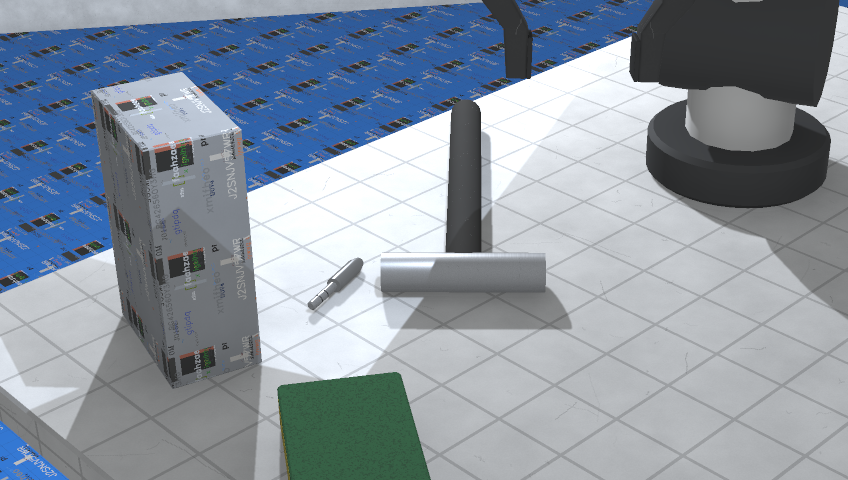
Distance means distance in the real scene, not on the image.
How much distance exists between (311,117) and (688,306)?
2.464m

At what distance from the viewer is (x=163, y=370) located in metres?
0.879

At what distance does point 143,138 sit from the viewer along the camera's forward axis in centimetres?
80.6

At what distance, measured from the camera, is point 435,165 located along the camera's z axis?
1.134m

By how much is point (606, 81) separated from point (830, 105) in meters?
0.195

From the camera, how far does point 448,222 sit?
101.1cm

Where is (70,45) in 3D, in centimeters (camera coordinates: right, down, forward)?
(-93.7, -51.5, 377.9)

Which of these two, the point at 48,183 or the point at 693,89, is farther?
the point at 48,183

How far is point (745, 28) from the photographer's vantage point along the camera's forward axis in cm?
101.1

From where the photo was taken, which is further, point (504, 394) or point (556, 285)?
point (556, 285)

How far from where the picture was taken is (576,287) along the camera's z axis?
96.7cm

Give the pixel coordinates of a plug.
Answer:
(337, 281)

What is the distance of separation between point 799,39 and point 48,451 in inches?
22.63

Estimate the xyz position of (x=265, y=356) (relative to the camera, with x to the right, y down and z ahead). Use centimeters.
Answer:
(-10.0, 7.4, 90.0)

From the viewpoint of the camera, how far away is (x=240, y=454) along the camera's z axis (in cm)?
81.3

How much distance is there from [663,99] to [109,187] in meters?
0.543

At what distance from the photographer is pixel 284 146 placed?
3209mm
